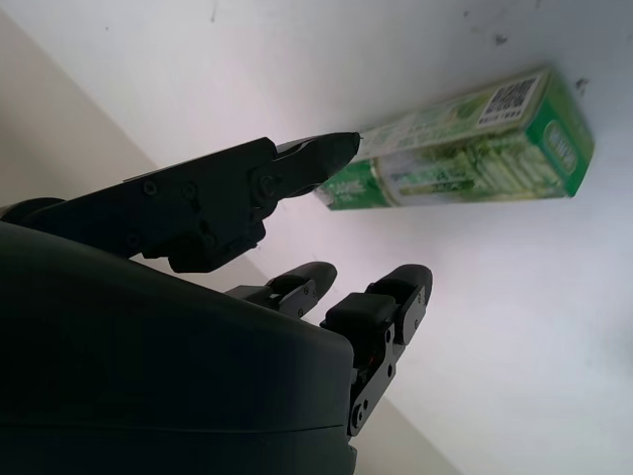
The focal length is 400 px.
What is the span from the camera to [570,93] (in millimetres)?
144

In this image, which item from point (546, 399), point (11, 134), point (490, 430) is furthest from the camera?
point (11, 134)

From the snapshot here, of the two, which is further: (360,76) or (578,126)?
(360,76)

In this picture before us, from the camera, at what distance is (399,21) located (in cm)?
17.7

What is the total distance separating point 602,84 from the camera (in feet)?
0.450

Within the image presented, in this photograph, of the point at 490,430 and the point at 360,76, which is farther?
the point at 490,430

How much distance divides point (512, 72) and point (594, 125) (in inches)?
1.46

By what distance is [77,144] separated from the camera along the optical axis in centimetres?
56.8

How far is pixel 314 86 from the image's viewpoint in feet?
0.801

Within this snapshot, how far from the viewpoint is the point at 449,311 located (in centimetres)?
31.1

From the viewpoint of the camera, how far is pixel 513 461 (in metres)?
0.419

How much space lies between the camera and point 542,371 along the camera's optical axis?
10.90 inches

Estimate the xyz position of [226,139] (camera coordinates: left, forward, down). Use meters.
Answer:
(0.083, 0.368, -0.091)

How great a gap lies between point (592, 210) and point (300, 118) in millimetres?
183

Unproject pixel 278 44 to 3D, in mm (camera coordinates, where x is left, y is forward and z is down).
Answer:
(24, 244, -119)

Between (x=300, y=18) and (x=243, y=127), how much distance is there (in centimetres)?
13.3

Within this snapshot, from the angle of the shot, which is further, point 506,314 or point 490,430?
point 490,430

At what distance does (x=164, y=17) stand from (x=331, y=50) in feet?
0.566

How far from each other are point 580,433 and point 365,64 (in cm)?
31.2

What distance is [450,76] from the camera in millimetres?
178

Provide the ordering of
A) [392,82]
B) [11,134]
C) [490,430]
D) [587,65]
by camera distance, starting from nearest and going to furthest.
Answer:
[587,65], [392,82], [490,430], [11,134]

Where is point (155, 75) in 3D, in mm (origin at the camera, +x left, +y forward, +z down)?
(156, 386, -157)

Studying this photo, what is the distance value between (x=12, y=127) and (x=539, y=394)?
707 millimetres
